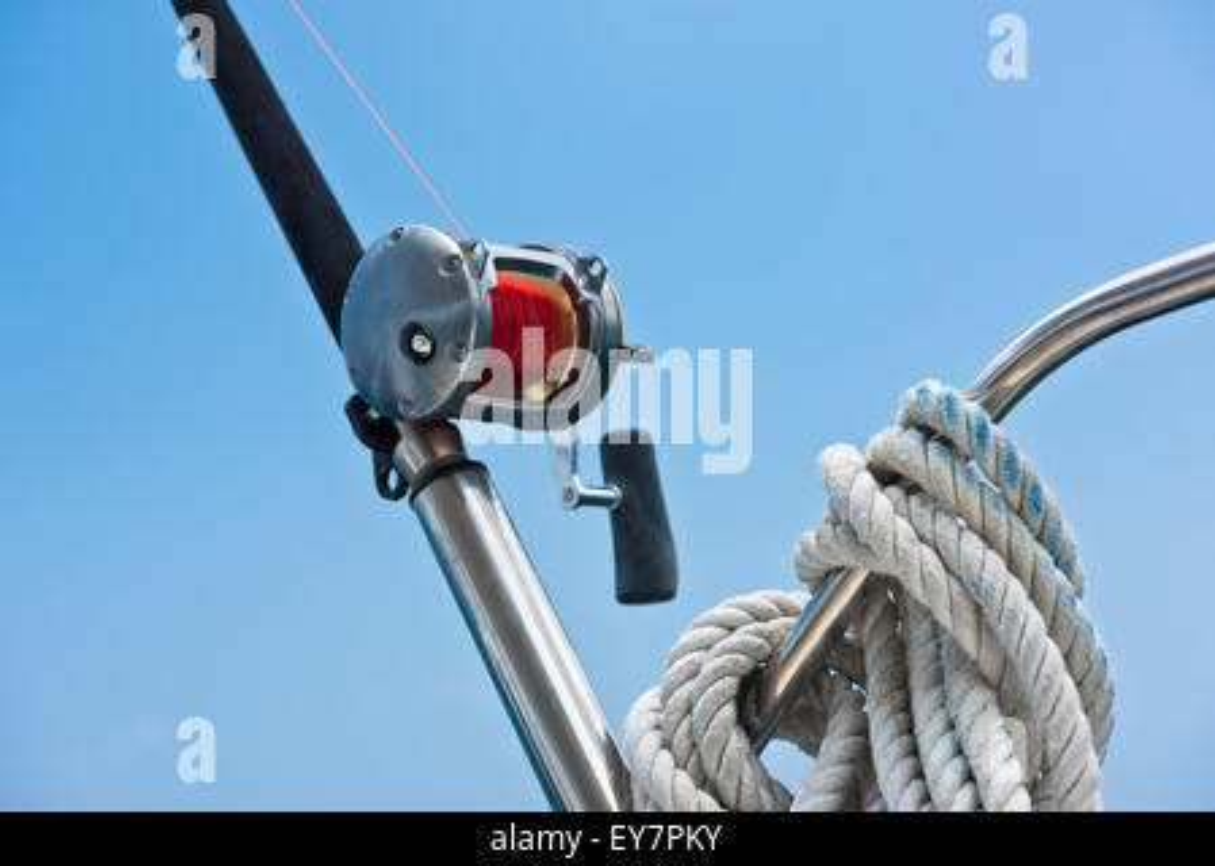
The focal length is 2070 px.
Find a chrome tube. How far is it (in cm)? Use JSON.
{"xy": [512, 623], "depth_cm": 101.2}
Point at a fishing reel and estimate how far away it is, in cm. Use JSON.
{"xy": [504, 369], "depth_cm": 112.2}
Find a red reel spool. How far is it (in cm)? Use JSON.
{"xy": [529, 336], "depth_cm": 114.4}
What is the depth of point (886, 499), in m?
0.90
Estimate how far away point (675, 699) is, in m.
0.95
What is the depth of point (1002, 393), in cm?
90.1
